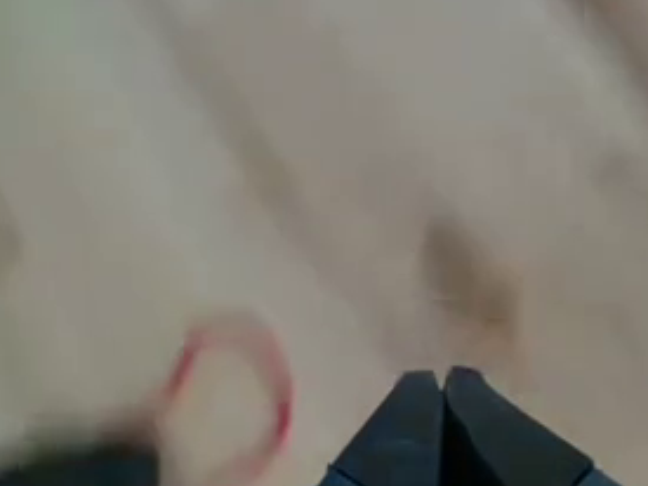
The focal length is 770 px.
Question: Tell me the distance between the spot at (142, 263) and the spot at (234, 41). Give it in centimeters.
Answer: 7.5 cm

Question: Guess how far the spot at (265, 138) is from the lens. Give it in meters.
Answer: 0.230 m

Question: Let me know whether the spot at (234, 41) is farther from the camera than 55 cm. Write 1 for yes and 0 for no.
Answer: 0

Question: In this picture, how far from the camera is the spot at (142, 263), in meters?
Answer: 0.247 m

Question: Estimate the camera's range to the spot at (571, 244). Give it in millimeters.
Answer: 198 mm

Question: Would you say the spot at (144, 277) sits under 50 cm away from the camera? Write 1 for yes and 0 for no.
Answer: 1

